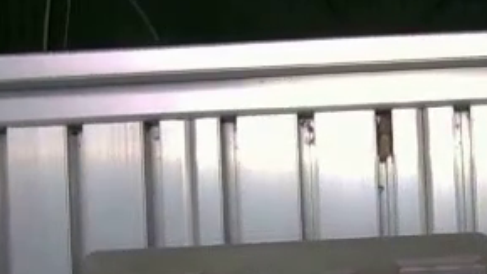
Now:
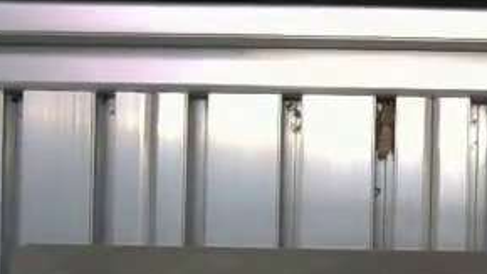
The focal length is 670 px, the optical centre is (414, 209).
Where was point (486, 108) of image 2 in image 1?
[467, 114]
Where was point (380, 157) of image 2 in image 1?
[381, 160]
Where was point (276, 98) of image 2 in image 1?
[292, 117]
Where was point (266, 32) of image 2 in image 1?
[281, 63]
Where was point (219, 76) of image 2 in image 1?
[244, 102]
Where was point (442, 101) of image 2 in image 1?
[430, 111]
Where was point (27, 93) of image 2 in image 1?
[86, 126]
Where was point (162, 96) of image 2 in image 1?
[198, 121]
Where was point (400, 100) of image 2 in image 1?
[395, 112]
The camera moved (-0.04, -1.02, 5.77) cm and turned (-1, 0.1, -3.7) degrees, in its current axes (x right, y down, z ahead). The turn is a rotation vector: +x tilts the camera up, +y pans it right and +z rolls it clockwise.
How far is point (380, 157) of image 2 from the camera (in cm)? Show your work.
In image 1: (381, 160)
Lens distortion: small
Without the rotation = (381, 160) rotated by (1, -0.1, 3.7) degrees = (383, 146)
Parallax in y = 146 - 157 = -11 px
Pixels from centre = 146 - 209 = -63 px
Depth = (focal length × move down - pixels from centre × move ahead) / parallax = (670 × (-1.02) - (-63) × 5.77) / (-11) = (-683.4 - (-363.51)) / (-11) = -319.89 / (-11) = 29.1 cm
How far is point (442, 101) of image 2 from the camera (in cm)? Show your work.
In image 1: (430, 111)
Lens distortion: small
Without the rotation = (430, 111) rotated by (1, -0.1, 3.7) degrees = (436, 100)
Parallax in x = 436 - 442 = -6 px, too small to triangulate
Depth by eye ≈ 28.3 cm
